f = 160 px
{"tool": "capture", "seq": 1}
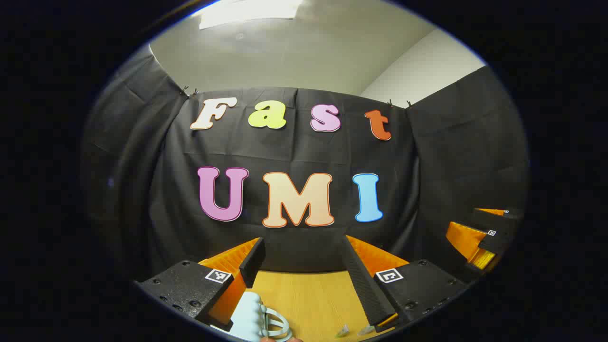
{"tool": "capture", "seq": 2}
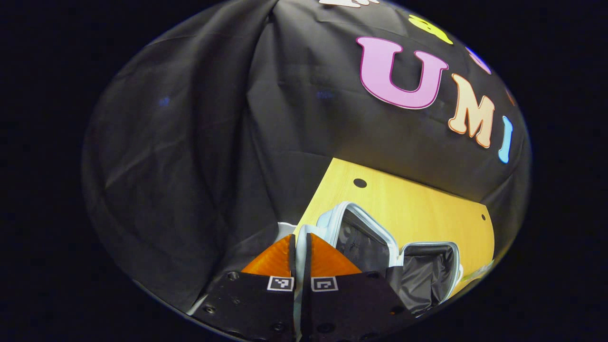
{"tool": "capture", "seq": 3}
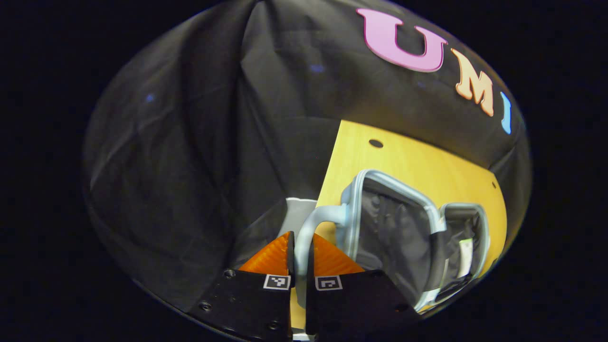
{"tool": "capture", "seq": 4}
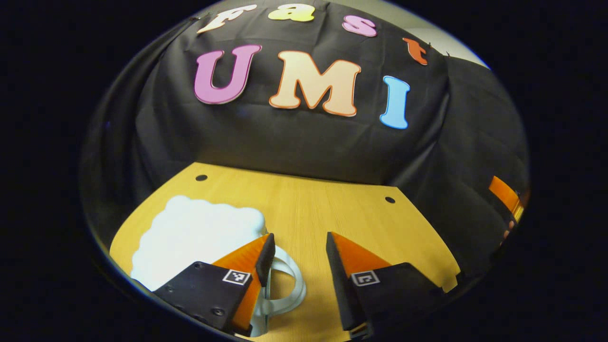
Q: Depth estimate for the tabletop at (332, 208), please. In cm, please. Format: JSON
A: {"result_cm": 48.7}
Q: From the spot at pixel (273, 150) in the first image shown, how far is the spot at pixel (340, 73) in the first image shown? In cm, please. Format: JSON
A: {"result_cm": 170.8}
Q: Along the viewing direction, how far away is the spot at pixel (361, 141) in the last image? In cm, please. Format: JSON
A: {"result_cm": 58.2}
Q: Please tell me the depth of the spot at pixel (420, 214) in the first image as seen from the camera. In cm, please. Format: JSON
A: {"result_cm": 64.4}
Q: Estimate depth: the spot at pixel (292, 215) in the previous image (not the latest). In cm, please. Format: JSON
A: {"result_cm": 94.4}
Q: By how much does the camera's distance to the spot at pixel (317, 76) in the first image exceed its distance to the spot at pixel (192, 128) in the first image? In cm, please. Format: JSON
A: {"result_cm": 96.7}
